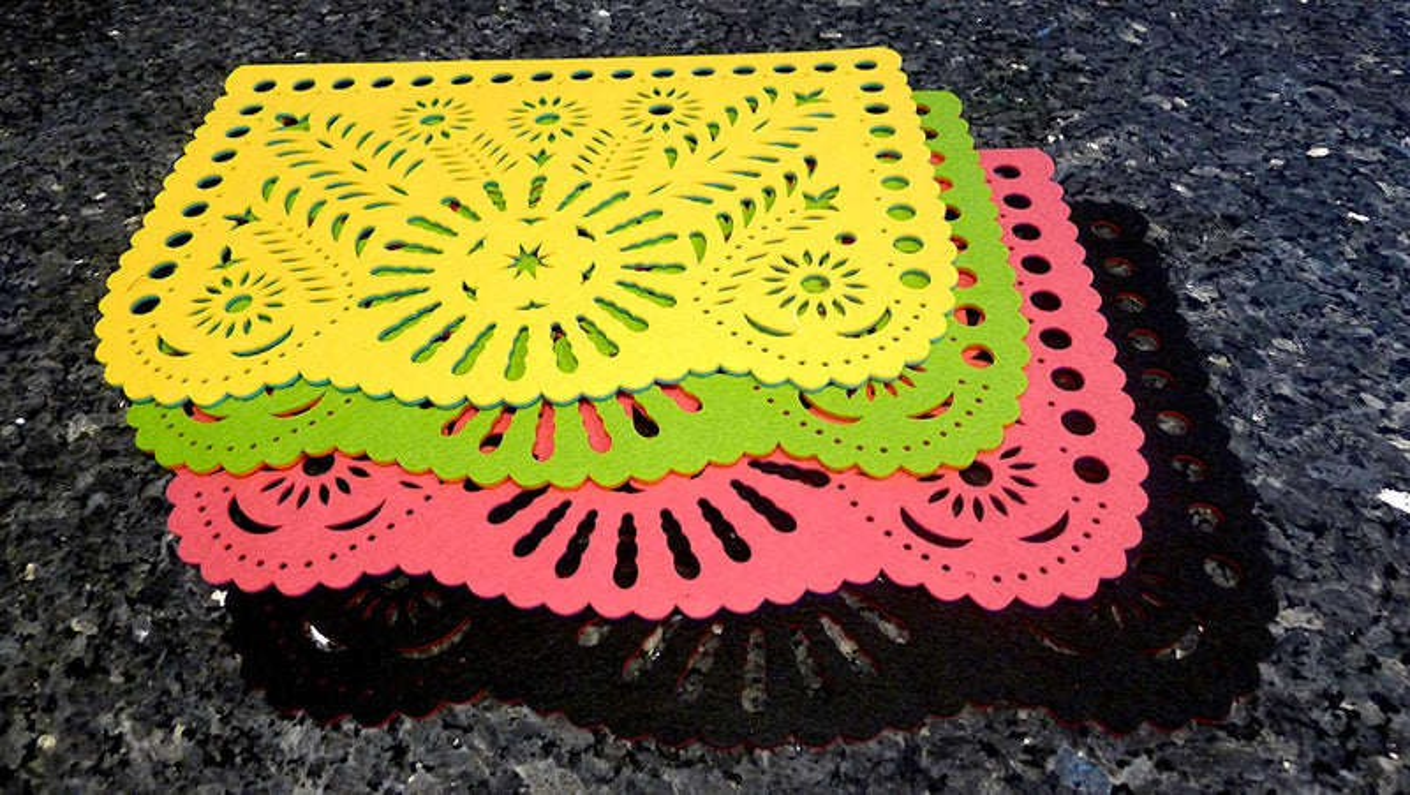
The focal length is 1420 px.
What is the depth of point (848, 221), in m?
0.75
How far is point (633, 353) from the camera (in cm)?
68.9
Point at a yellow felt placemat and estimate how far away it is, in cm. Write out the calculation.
Position in the image: (541, 233)
Edge pixels: (126, 254), (943, 205)
Apparent size = sqrt((943 - 126)^2 + (254 - 205)^2) = 818 px
Physical size: about 43.4 cm
Depth = focal length * physical size / apparent size = 1420 * 43.4 / 818 = 75.3 cm
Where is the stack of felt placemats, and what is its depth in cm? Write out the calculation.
Position in the image: (637, 385)
Edge pixels: (99, 332), (1227, 473)
Apparent size = sqrt((1227 - 99)^2 + (473 - 332)^2) = 1137 px
Physical size: about 54.9 cm
Depth = focal length * physical size / apparent size = 1420 * 54.9 / 1137 = 68.6 cm
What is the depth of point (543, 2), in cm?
99.4
